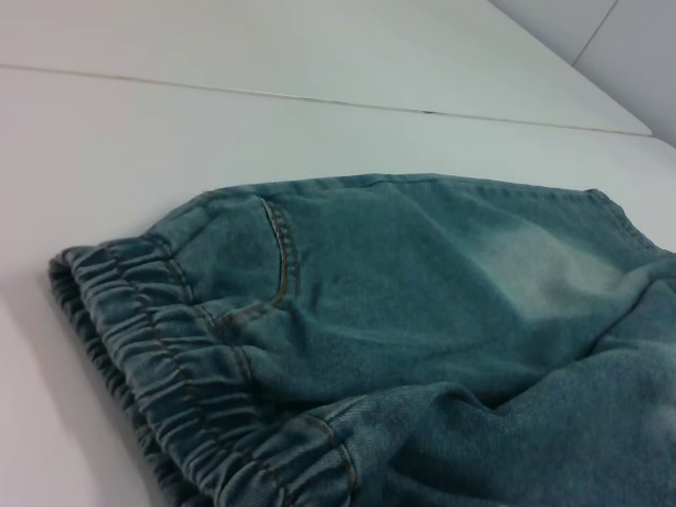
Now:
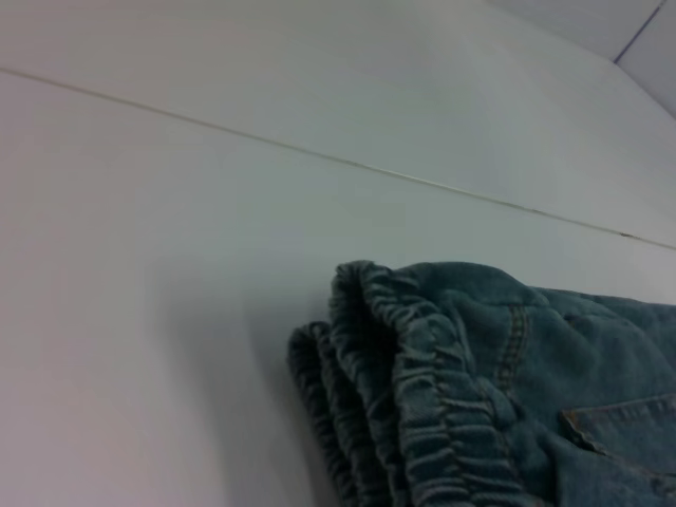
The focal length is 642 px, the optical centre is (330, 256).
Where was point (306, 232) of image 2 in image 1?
[78, 161]
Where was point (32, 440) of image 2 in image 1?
out of view
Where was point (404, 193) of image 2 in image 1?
[192, 106]
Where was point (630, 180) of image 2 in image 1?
[435, 61]
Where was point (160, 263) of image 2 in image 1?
out of view
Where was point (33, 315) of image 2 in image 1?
out of view
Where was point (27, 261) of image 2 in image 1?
out of view
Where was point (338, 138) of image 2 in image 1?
[111, 59]
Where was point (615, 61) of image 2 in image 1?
out of view
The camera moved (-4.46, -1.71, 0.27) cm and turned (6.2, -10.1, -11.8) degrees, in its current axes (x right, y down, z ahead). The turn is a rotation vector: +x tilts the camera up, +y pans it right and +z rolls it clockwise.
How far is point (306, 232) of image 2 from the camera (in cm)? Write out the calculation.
Match in image 1: (78, 161)
Lens distortion: small
Corrected for the turn = (78, 161) rotated by (-6.2, 10.1, 11.8) degrees = (219, 199)
Shift in x = 219 − 306 = -87 px
Pixels from centre = 219 − 330 = -111 px
Depth = (focal length × move right − pixels from centre × move ahead) ÷ shift = (642 × (-4.46) − (-111) × 0.27) ÷ (-87) = (-2863.32 − (-29.97)) ÷ (-87) = -2833.35 ÷ (-87) = 32.6 cm
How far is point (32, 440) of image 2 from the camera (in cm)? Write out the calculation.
Match in image 1: out of view, so can't triangulate
Depth by eye ≈ 19.1 cm
